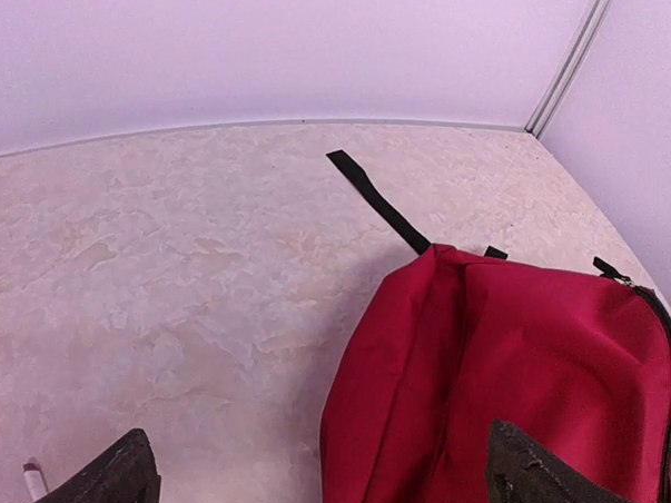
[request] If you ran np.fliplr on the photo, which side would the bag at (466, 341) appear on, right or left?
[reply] left
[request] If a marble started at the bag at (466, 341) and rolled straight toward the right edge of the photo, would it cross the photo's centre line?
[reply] no
